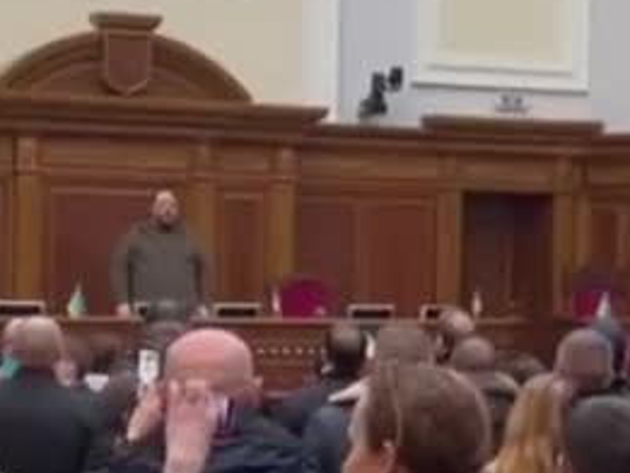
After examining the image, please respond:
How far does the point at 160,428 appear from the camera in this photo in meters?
4.41

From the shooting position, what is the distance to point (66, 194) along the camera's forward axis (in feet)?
62.2

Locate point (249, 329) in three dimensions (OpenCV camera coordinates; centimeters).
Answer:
(-37, 52, 1573)

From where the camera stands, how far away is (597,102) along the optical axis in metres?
21.2

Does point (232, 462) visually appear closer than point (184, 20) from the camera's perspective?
Yes

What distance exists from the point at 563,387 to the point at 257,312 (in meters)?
11.1

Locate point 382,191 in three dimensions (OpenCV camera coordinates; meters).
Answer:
(0.49, -0.33, 20.35)

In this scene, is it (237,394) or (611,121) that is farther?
(611,121)

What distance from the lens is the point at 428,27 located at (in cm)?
2069

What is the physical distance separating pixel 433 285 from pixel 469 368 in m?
12.1

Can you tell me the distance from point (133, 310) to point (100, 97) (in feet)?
7.64

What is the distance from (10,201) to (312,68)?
2715 millimetres

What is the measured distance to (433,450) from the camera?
406 cm

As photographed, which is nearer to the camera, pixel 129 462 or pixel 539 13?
pixel 129 462

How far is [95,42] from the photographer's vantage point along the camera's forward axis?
1912 centimetres

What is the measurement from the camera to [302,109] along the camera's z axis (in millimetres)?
19650

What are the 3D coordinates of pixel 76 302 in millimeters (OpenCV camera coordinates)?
(-1554, 434, 18289)

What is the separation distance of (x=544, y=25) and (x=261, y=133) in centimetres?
271

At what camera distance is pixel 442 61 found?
20.7 meters

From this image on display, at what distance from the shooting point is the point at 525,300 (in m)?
21.1

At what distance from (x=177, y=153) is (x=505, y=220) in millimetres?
3034
